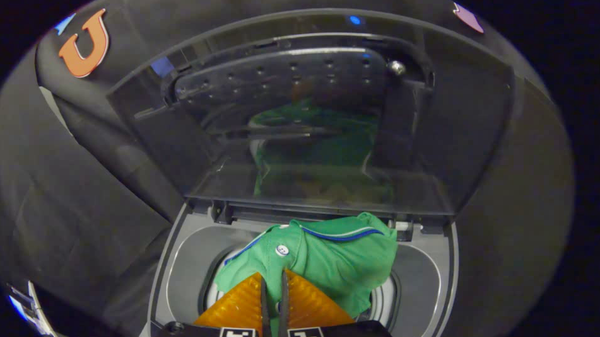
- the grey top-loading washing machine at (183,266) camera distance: 19.8 centimetres.
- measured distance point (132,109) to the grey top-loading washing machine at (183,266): 23.0 centimetres.
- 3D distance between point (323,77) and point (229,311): 16.9 centimetres.
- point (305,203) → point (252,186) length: 6.4 centimetres.
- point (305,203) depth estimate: 22.1 centimetres.
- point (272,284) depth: 10.9 centimetres.
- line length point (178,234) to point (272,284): 18.3 centimetres.
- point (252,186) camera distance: 22.1 centimetres.
